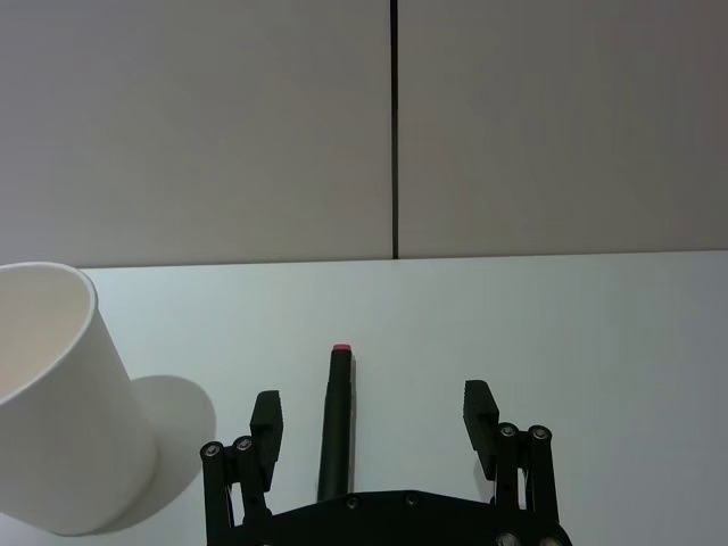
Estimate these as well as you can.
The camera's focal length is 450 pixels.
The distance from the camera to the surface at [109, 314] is 336 mm.
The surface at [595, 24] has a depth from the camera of 244 mm.
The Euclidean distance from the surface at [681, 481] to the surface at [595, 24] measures 247 mm.
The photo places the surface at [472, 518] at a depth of 104 mm.
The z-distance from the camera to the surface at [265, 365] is 296 mm.
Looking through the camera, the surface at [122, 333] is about 322 mm away.
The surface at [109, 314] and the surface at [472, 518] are 317 mm apart.
